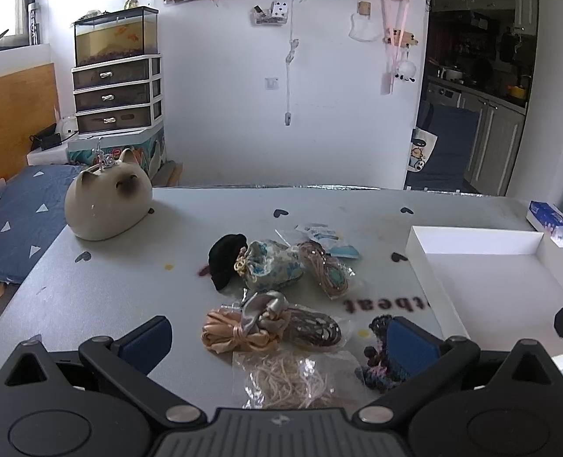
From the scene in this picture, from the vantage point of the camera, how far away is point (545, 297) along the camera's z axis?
1.305 feet

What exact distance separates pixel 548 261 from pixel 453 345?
0.585 meters

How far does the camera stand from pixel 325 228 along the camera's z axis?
1.755 feet

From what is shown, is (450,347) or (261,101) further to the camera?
(261,101)

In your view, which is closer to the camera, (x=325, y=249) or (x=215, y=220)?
(x=325, y=249)

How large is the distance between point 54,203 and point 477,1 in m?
3.251

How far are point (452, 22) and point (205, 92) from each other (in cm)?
276.7

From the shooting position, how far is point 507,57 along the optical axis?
2.123 meters

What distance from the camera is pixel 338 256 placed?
1.521 feet

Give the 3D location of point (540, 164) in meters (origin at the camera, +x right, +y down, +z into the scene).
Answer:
(1.663, -0.436, 1.581)

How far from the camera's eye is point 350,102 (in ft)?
4.369

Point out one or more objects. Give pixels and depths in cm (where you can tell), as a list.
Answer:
- bagged cord (331, 274)
- blue floral pouch (274, 265): 39.4 cm
- black pouch (228, 259): 41.9 cm
- fish tank (116, 40): 96.0 cm
- tan satin scrunchie (232, 333): 31.7 cm

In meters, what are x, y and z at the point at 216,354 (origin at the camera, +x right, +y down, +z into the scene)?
(-0.069, 0.134, 0.325)

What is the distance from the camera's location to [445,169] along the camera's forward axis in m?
1.574

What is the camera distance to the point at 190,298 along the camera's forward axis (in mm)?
396

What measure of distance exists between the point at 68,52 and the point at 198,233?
4.161ft

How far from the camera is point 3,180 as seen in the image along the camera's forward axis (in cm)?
85.4
